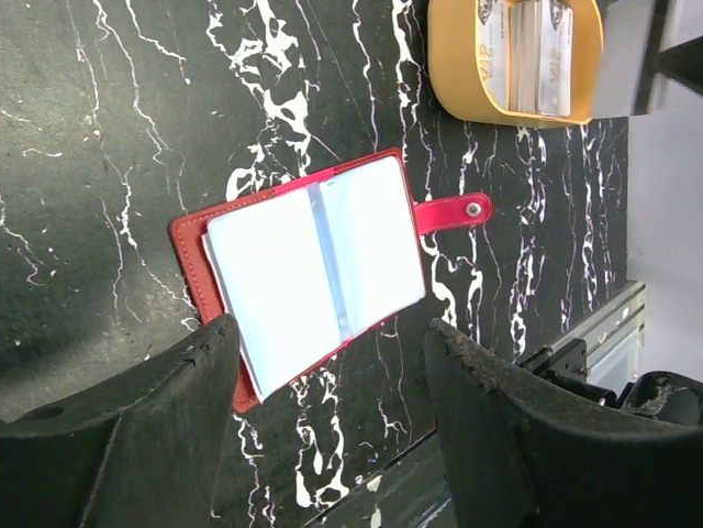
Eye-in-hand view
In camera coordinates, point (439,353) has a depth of 12.7cm.
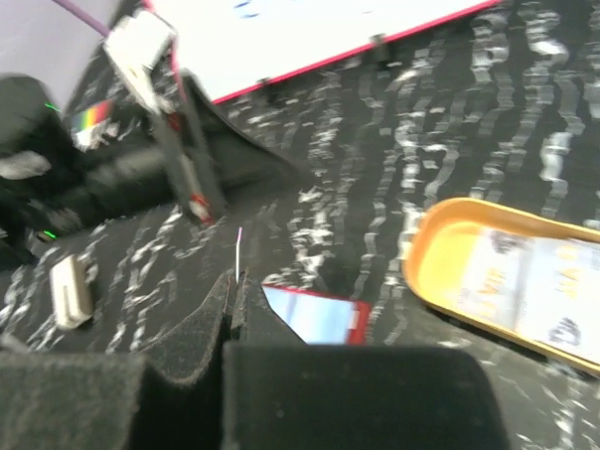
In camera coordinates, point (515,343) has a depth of 38.2cm.
